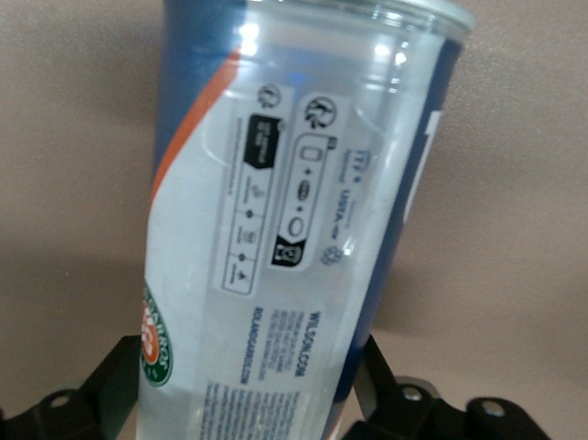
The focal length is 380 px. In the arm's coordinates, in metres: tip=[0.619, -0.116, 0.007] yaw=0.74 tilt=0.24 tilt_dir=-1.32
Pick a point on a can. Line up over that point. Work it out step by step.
Can: at (305, 74)
Where the gripper would land: (252, 328)
Error right in the image ~ 0.023 m
Error up in the image ~ 0.109 m
Image right, in the arm's axes = (cos(yaw), sin(yaw)) = (cos(0.74), sin(0.74)) = (0.738, 0.674)
Image up, in the arm's axes = (-sin(yaw), cos(yaw)) = (-0.674, 0.738)
Move = error right * image right + error up * image up = 0.023 * (0.738, 0.674) + 0.109 * (-0.674, 0.738) = (-0.056, 0.096) m
New position = tip + move = (0.619, -0.116) + (-0.056, 0.096) = (0.563, -0.020) m
Distance to move = sqrt((-0.056)**2 + 0.096**2) = 0.111 m
Already lined up (within 0.02 m)? 0.111 >= 0.02, so no
